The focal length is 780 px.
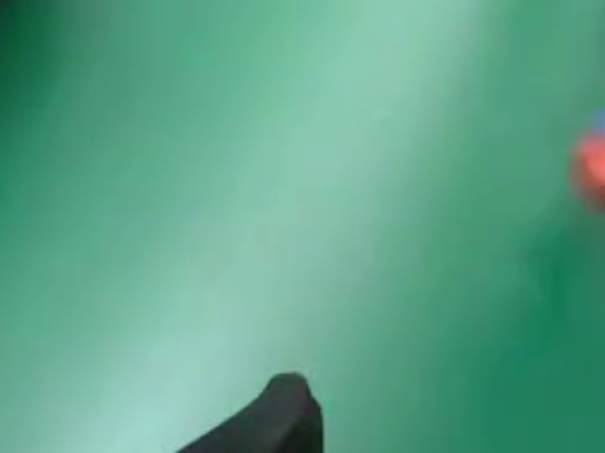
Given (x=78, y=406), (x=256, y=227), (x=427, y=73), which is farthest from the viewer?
(x=427, y=73)

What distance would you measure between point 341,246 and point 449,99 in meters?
0.11

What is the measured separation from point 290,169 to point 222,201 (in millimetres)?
37

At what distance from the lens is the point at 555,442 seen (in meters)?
0.34

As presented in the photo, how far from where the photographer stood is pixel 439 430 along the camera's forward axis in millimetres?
345

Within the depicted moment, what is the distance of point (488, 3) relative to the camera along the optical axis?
45.2cm

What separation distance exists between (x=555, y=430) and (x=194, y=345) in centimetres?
17.0

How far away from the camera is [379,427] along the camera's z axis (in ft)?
1.13

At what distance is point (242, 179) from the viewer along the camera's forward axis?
0.40 m

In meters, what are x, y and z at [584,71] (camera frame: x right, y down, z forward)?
(0.162, -0.089, 0.435)

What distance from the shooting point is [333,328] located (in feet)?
1.20

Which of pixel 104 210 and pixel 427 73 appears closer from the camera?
pixel 104 210

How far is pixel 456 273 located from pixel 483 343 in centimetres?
3.7

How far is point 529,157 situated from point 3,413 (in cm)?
27.9

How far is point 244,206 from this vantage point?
0.39 meters

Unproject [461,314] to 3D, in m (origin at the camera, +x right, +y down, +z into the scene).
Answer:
(0.077, 0.042, 0.369)

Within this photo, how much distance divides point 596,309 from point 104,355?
23.3 cm

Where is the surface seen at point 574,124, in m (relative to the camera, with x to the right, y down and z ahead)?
(0.151, -0.057, 0.419)

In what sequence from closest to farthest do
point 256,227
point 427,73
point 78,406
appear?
point 78,406
point 256,227
point 427,73

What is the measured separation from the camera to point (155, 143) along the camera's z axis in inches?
15.82

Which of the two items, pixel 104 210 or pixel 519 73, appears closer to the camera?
pixel 104 210

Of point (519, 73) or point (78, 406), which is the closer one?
point (78, 406)

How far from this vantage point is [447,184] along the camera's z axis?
15.70 inches
